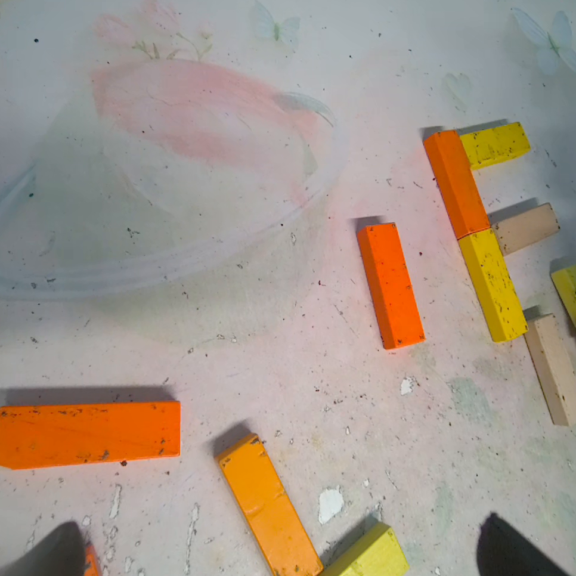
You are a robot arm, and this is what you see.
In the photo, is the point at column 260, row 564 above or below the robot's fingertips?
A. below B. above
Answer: A
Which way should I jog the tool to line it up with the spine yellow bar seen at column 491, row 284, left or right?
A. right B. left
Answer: A
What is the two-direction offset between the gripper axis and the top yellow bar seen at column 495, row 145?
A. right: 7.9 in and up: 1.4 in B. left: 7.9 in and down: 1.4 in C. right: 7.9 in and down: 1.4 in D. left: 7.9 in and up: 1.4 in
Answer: A
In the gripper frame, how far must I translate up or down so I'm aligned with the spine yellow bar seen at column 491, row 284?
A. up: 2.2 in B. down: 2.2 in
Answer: B
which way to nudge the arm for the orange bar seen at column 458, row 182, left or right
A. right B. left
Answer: A
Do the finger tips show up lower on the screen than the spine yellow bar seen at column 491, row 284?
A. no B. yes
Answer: B
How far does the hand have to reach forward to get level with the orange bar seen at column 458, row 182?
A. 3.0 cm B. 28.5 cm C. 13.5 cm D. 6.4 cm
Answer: B
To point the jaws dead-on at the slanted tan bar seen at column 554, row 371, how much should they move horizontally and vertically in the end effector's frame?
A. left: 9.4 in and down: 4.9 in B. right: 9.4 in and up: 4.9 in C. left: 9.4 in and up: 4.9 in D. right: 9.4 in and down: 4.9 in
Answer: D
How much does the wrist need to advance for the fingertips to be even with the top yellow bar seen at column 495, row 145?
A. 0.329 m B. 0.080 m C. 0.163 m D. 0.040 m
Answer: A
